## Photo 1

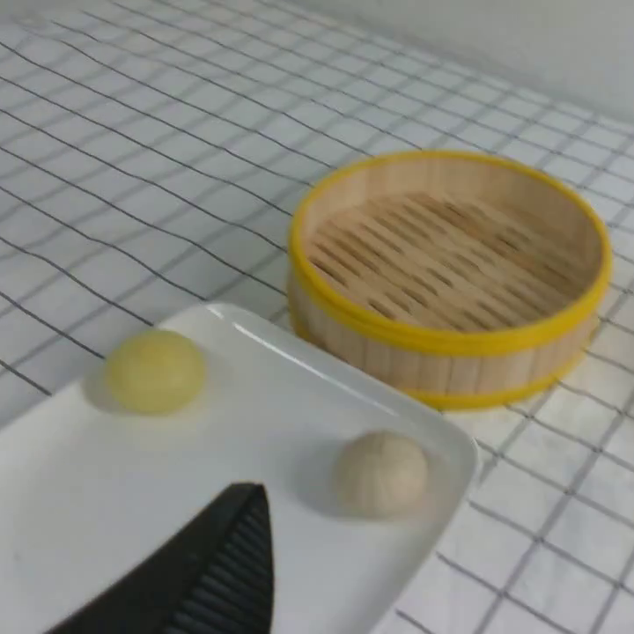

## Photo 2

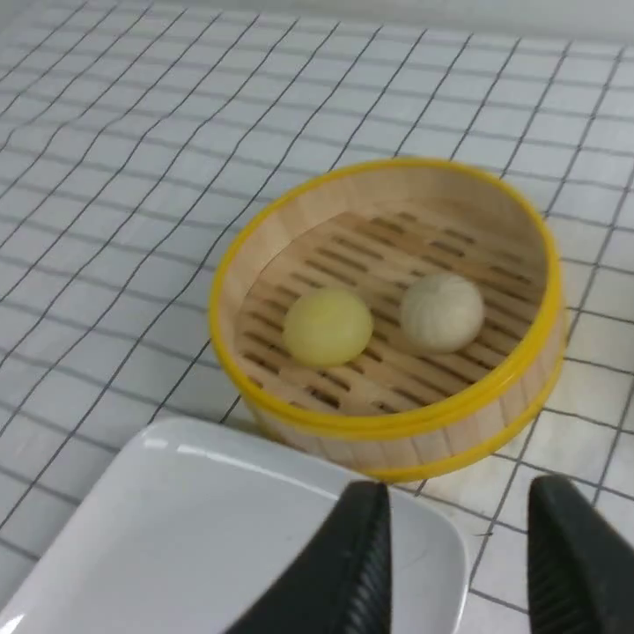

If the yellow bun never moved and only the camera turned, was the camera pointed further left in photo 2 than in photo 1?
yes
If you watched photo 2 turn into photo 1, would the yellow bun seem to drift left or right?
left
